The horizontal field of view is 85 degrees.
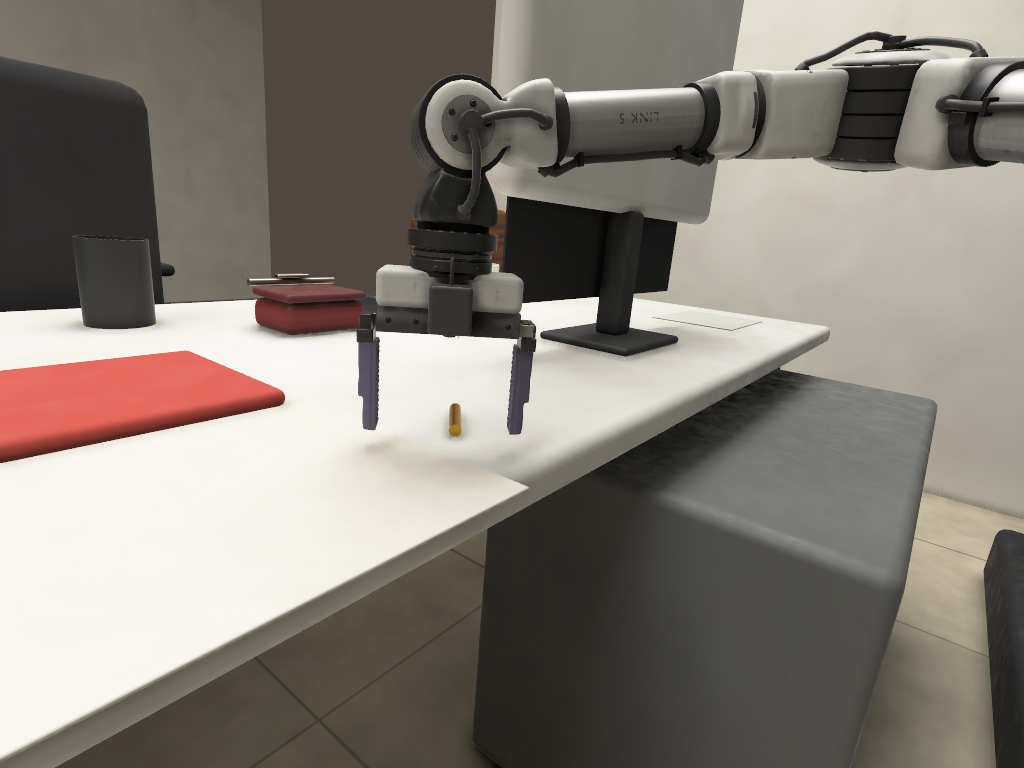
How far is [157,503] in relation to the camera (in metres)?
0.357

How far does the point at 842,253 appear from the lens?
240.0cm

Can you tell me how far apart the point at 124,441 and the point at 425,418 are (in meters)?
0.249

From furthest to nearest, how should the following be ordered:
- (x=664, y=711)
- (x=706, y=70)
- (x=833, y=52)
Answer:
(x=706, y=70), (x=664, y=711), (x=833, y=52)

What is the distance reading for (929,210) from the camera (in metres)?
2.196

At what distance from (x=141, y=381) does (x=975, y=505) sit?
9.353 feet

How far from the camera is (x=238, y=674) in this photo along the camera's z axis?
45.66 inches

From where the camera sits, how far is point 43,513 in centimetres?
33.6

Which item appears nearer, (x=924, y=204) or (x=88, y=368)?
(x=88, y=368)

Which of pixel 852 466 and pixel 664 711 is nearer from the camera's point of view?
pixel 664 711

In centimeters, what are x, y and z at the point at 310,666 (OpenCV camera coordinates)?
(-42.9, 60.2, 119.5)

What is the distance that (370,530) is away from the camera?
1.134ft

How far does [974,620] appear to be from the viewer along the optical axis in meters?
1.529

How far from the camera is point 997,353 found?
7.020 feet

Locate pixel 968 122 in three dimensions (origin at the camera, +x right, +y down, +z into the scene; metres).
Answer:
(0.316, -0.181, 0.388)

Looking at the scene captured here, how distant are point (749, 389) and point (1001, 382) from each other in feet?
5.228

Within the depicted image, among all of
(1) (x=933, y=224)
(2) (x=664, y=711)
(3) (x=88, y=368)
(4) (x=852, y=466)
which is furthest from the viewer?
(1) (x=933, y=224)

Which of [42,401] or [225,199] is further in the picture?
[225,199]

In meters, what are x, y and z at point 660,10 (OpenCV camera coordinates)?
(0.234, -0.589, 0.884)

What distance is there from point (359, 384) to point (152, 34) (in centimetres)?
610.6

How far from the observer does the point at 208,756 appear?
0.982 metres

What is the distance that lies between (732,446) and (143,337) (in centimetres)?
90.1

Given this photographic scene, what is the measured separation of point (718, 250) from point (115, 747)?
107.97 inches
